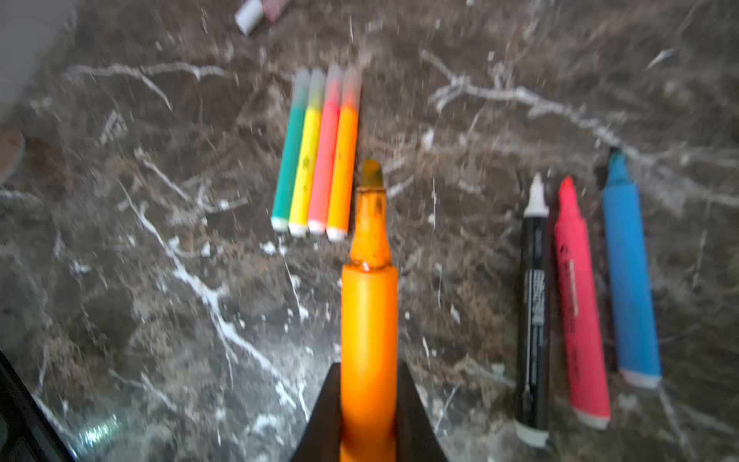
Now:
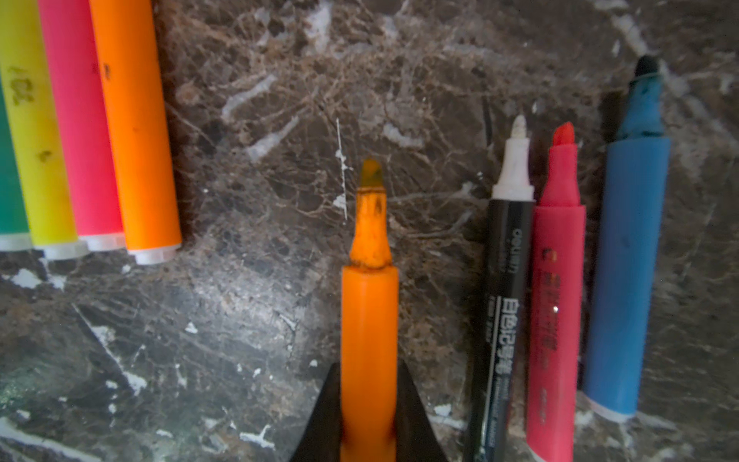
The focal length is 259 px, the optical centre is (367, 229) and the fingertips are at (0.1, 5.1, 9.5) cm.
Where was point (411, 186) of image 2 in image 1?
[473, 212]
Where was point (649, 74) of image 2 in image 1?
[614, 153]
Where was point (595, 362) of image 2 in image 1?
[622, 343]
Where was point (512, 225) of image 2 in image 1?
[535, 227]
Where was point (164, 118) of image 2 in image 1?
[352, 174]
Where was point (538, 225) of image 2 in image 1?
[556, 233]
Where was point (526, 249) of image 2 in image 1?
[548, 245]
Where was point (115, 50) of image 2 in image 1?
[344, 148]
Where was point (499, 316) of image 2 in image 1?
[531, 284]
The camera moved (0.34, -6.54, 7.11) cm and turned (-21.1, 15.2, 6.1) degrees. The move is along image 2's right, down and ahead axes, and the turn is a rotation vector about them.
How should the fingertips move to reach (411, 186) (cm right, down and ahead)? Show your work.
Same point in image 1: (473, 212)
Lens distortion: small
Corrected for the turn = (473, 212) rotated by (21.1, -15.2, -6.1) degrees = (397, 105)
Disparity in y = 105 - 186 = -81 px
Pixels from centre = 105 - 229 = -124 px
Depth = (focal length * move down - pixels from centre * move ahead) / disparity = (259 * (-6.54) - (-124) * 7.11) / (-81) = (-1693.86 - (-881.64)) / (-81) = -812.22 / (-81) = 10.0 cm
Right of the camera = (x - centre x) * depth / focal length = (411 - 367) * 10.0 / 259 = 1.7 cm
Down from the camera = (y - centre y) * depth / focal length = (186 - 229) * 10.0 / 259 = -1.7 cm
Offset = (right, down, depth) - fingertips = (1.7, -1.7, 10.0) - (0.1, 5.1, 9.5) = (1.6, -6.8, 0.5) cm
Would closing now pinch that exact spot? no
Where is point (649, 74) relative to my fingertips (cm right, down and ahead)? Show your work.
Same point in image 1: (614, 153)
Lens distortion: small
Corrected for the turn = (614, 153) rotated by (21.1, -15.2, -6.1) degrees = (526, 36)
Disparity in x = 526 - 649 = -123 px
Pixels from centre = 526 - 367 = 159 px
Depth = (focal length * move right - pixels from centre * move ahead) / disparity = (259 * 0.34 - 159 * 7.11) / (-123) = (88.06 - 1130.49) / (-123) = -1042.43 / (-123) = 8.5 cm
Right of the camera ≈ 9.2 cm
Down from the camera ≈ -4.7 cm
Offset = (right, down, depth) - fingertips = (9.2, -4.7, 8.5) - (0.1, 5.1, 9.5) = (9.1, -9.8, -1.0) cm
Would closing now pinch that exact spot? no
